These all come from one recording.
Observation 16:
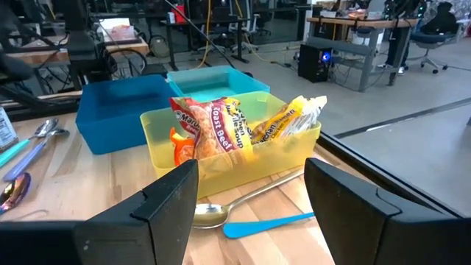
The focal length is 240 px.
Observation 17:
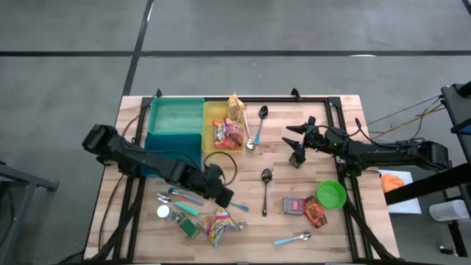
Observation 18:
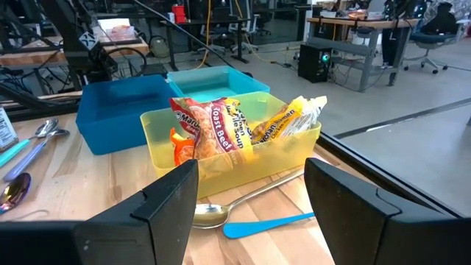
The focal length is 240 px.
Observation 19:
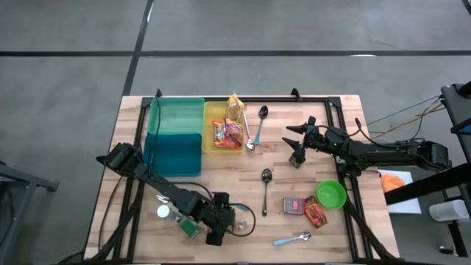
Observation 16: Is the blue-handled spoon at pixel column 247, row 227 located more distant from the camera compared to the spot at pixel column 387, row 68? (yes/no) No
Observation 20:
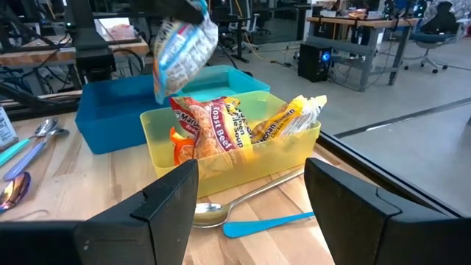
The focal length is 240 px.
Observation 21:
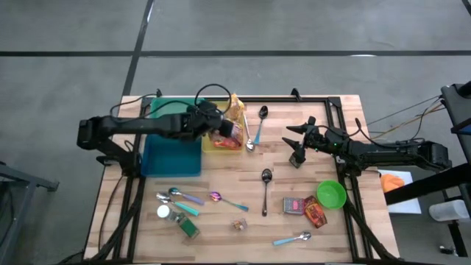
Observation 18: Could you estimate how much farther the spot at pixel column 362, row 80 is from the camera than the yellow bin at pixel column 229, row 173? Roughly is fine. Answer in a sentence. That's about 2.6 m.
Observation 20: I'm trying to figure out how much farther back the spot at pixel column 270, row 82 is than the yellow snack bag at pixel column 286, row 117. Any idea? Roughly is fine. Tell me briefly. Approximately 3.0 m.
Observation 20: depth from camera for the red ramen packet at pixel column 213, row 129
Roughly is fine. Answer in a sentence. Its depth is about 0.3 m.
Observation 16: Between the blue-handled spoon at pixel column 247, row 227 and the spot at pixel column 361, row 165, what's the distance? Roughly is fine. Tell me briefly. Close to 0.2 m.
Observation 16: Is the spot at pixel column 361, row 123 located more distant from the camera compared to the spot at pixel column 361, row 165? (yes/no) Yes
